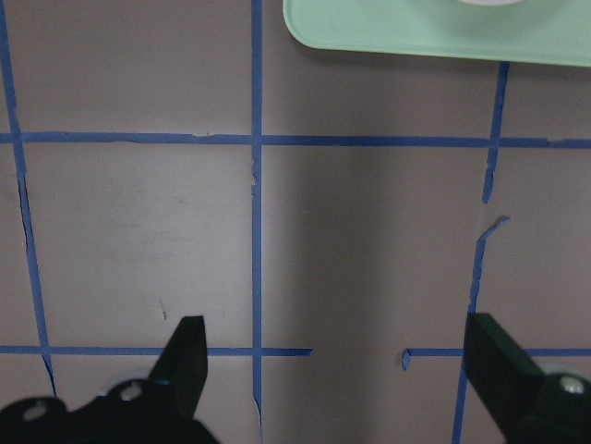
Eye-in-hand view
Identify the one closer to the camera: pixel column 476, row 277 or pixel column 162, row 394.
Going with pixel column 162, row 394.
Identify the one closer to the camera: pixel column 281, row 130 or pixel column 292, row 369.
Going with pixel column 281, row 130.
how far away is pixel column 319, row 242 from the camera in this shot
Somewhere near 461 mm.
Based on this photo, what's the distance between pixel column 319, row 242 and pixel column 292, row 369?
About 155 mm apart.
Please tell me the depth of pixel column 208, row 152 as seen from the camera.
The camera is 436 mm from pixel column 208, row 152.
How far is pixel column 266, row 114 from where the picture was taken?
It's about 428 mm away.
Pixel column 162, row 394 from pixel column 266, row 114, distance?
It's about 357 mm.
